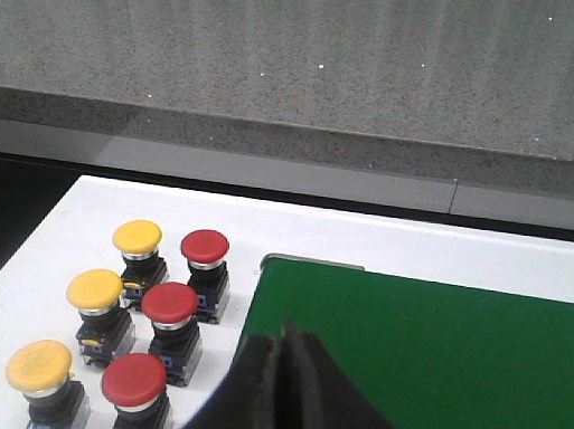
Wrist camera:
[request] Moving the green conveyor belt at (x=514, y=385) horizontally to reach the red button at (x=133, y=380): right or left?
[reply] left
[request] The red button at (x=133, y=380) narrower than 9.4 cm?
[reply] yes
